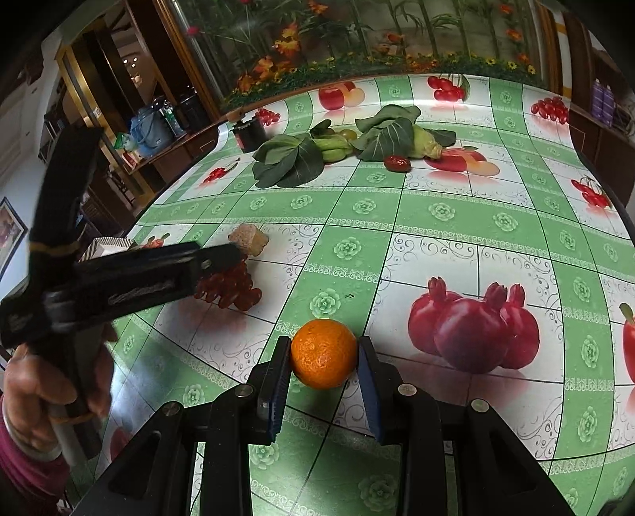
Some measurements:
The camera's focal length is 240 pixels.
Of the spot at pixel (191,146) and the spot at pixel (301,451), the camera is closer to the spot at pixel (301,451).
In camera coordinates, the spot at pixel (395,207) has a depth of 199 millimetres.
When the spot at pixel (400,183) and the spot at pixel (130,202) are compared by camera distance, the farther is the spot at pixel (130,202).
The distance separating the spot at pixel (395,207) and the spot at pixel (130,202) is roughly 4737 millimetres.
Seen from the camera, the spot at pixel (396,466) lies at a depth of 93 millimetres.
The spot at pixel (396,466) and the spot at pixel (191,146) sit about 1627 millimetres from each other.
